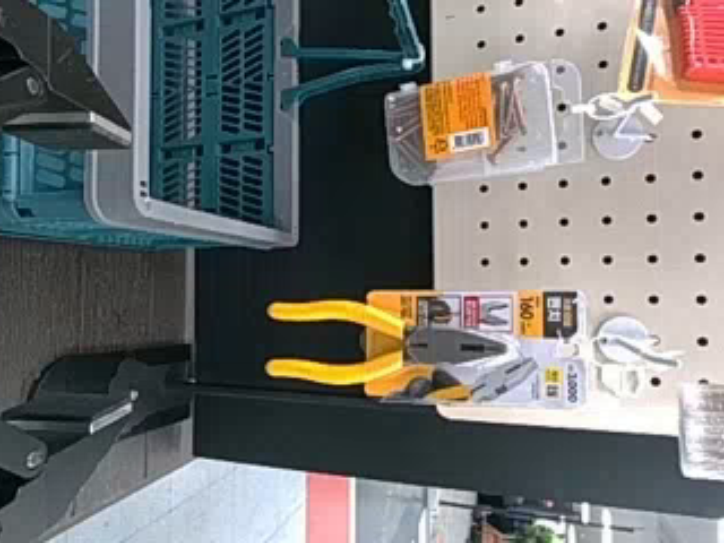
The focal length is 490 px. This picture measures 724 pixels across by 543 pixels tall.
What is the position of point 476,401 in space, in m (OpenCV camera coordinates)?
(0.067, 0.076, 0.291)

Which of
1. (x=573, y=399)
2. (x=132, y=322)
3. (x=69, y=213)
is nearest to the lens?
(x=69, y=213)

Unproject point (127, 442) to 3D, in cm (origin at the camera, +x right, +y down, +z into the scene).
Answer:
(-20.7, 15.1, 42.4)

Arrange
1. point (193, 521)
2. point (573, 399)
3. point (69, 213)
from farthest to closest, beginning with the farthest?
1. point (193, 521)
2. point (573, 399)
3. point (69, 213)

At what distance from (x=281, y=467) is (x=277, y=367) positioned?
19.9 cm

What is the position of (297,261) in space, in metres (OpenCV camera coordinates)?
(-0.061, -0.010, 0.462)

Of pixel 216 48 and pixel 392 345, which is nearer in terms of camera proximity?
pixel 392 345

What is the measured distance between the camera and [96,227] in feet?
0.868

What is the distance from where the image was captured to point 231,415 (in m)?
0.481

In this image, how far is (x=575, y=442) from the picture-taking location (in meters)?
0.378

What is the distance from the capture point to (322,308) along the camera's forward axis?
306 millimetres

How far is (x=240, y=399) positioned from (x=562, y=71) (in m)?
0.395

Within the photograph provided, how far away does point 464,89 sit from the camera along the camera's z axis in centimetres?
29.3

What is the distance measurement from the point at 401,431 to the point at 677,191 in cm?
27.8

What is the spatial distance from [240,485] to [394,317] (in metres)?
1.205

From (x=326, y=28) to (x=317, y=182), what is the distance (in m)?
0.153

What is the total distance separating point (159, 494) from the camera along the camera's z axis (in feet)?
3.347

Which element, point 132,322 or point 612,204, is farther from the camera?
point 132,322

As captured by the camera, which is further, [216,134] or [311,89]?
[216,134]

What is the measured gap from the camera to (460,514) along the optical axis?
232.3 centimetres

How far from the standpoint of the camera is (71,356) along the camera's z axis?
36.5cm

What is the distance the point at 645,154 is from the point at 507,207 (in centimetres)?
9.8

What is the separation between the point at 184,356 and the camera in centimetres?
48.7
